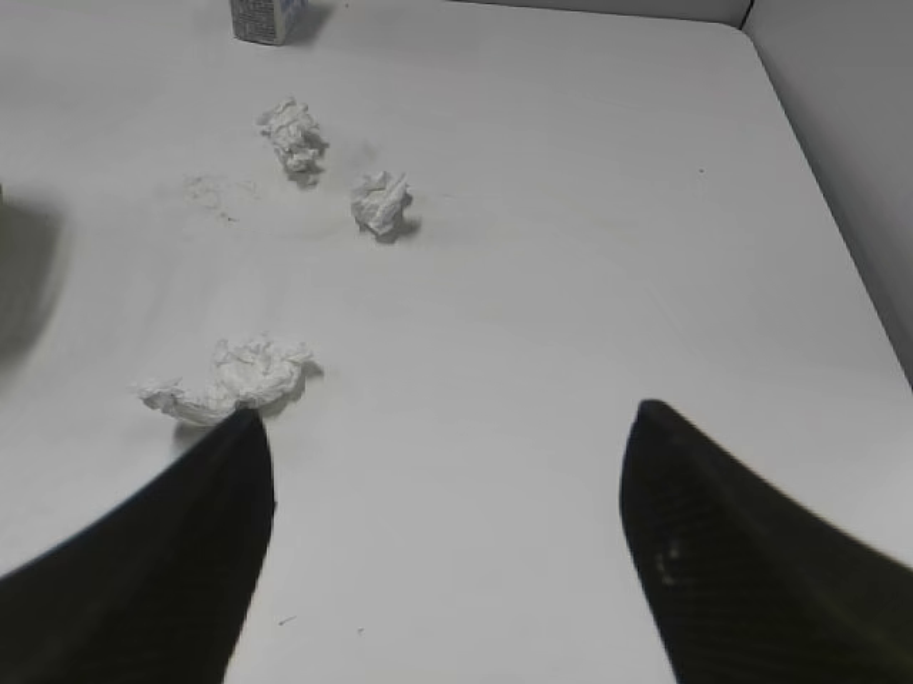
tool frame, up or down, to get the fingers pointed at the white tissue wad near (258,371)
Move down.

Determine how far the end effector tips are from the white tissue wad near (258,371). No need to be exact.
I'd put it at 26 centimetres.

